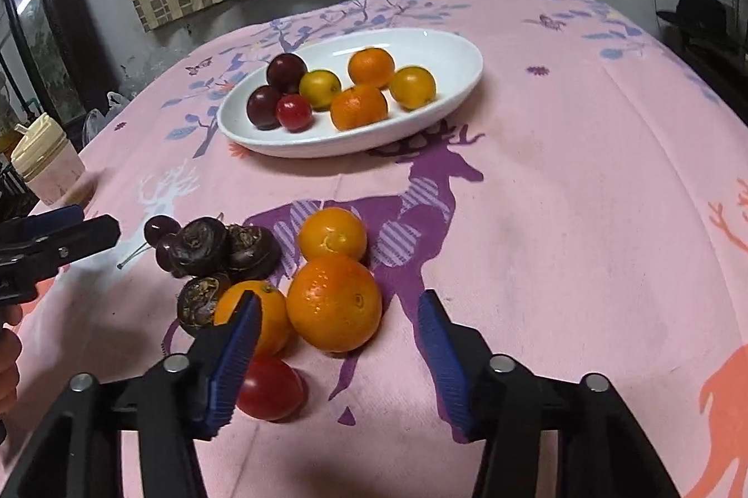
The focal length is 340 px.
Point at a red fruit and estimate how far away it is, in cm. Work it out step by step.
Location: (293, 111)
Edge pixels: (278, 120), (310, 104)
Size in the image = sqrt((310 - 278)**2 + (120 - 104)**2) = 36 px
Real size ~ 3.0 cm
Depth = focal length * real size / size in the image = 340 * 3.0 / 36 = 28.3 cm
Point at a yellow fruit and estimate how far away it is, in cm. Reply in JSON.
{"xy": [275, 322], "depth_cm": 14.2}
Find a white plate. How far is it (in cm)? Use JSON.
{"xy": [454, 61], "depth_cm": 30.3}
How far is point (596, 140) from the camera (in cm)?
19.4
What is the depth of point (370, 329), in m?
0.14
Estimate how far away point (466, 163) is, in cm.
21.5
